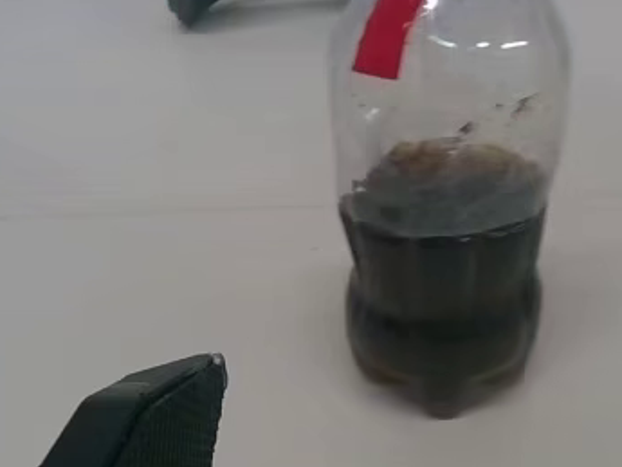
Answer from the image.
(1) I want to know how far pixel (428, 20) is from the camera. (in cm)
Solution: 15.8cm
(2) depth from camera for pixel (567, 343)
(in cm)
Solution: 22.7cm
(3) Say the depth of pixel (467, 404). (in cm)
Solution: 21.1cm
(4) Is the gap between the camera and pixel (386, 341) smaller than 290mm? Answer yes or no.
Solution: Yes
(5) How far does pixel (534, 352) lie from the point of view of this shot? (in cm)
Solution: 22.6cm
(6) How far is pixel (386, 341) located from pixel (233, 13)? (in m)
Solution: 0.400m
